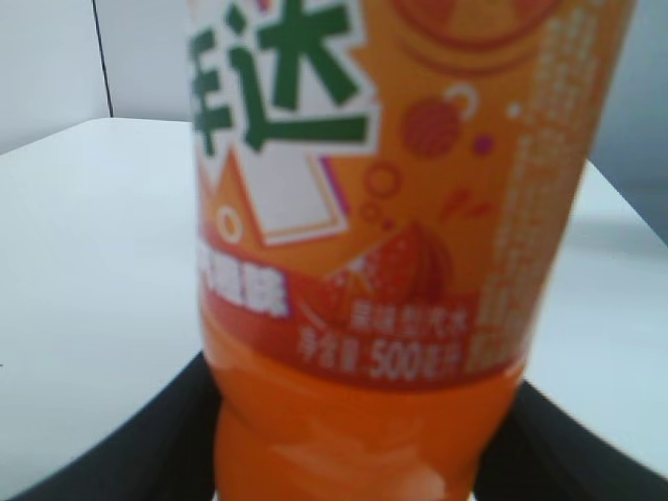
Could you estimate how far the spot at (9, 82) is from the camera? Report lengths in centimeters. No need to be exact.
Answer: About 48cm.
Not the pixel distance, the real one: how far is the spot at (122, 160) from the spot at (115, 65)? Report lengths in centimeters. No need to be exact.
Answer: About 22cm.
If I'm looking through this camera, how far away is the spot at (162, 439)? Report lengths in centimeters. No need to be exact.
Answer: About 7cm.
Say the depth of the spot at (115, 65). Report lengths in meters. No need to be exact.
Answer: About 0.60m.
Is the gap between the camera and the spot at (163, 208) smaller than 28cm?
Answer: Nope.
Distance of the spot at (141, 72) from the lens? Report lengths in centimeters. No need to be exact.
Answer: About 60cm.
